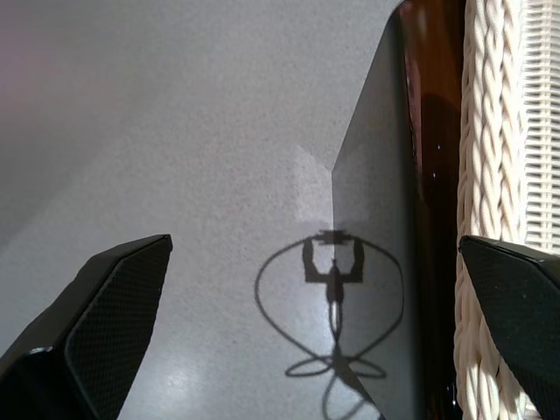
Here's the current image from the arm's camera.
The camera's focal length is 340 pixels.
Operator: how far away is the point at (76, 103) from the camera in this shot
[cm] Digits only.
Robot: 71.8
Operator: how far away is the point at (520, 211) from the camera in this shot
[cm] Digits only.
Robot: 12.0
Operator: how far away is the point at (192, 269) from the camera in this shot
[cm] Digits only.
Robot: 60.0
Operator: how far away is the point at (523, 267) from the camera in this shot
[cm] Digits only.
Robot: 7.7
